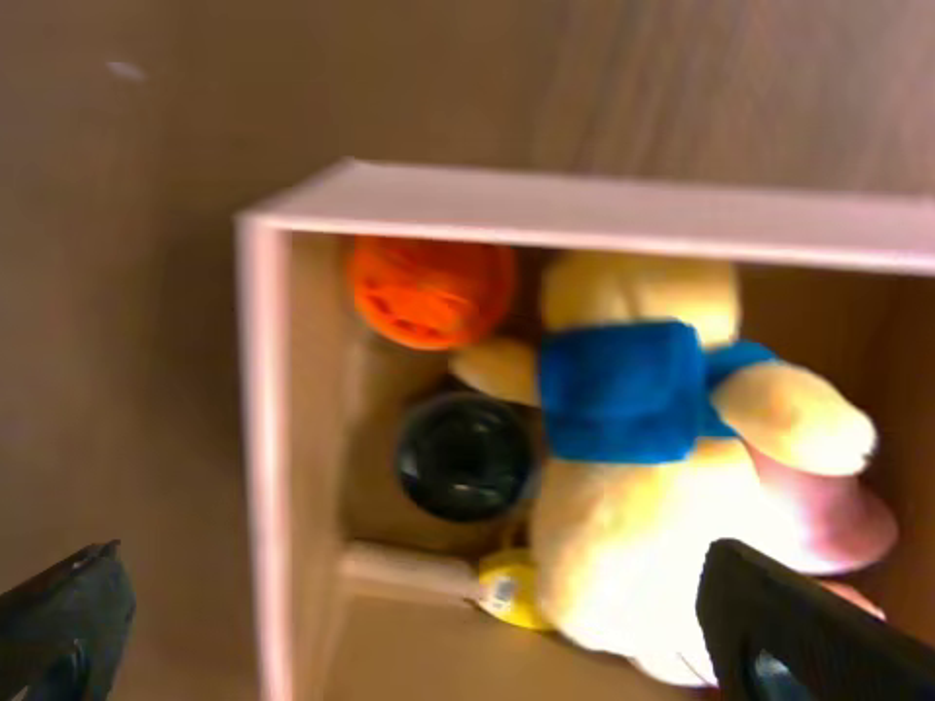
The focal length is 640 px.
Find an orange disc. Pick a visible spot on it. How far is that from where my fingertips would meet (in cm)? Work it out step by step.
Where the fingertips would meet: at (413, 576), depth ~ 9.5 cm
Orange disc: at (431, 285), depth ~ 18.6 cm
Ahead = object depth - fingertip depth = 18.6 - 9.5 = 9.1 cm
Right of the fingertips ~ 0.4 cm
Down from the fingertips ~ -5.3 cm
Total distance = sqrt(ahead**2 + right**2 + down**2) = sqrt(9.1**2 + 0.4**2 + (-5.3)**2) = 10.5 cm
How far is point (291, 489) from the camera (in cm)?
15.3
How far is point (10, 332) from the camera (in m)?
0.25
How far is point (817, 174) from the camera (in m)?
0.20
